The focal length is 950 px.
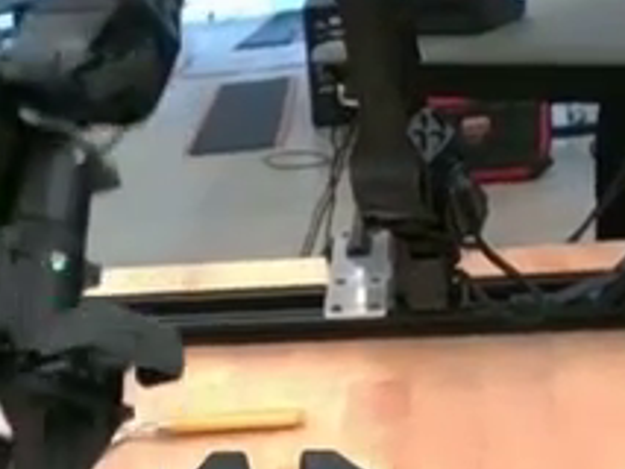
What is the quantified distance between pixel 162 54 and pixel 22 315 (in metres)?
0.151

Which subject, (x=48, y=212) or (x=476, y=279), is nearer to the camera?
(x=48, y=212)

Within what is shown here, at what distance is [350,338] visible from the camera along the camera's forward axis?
0.789m

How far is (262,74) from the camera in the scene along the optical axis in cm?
548.9

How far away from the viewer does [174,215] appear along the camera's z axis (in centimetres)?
363.0

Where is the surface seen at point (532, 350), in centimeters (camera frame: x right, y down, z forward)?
(16.6, 9.1, 75.1)

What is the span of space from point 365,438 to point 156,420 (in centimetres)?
15.6

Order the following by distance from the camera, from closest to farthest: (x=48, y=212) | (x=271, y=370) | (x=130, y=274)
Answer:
(x=48, y=212) → (x=271, y=370) → (x=130, y=274)

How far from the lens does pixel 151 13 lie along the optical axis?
0.473 m

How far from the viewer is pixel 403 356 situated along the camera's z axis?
757 millimetres

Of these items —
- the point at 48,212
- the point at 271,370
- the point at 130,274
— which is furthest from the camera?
the point at 130,274

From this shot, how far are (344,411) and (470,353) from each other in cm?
12.4

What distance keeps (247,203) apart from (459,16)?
8.323 feet

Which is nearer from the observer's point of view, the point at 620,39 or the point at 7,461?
the point at 7,461

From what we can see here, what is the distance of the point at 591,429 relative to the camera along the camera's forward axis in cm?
64.1

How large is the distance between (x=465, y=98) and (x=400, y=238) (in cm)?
33.4

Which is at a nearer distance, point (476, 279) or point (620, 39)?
point (476, 279)

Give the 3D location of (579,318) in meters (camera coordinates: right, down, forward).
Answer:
(0.205, 0.067, 0.770)

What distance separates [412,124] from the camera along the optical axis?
721 millimetres

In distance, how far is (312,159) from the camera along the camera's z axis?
408.8 centimetres

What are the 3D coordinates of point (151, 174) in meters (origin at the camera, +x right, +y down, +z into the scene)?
(-0.713, -0.259, 4.155)

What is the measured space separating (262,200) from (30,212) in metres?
3.240

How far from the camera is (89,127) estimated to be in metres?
0.455
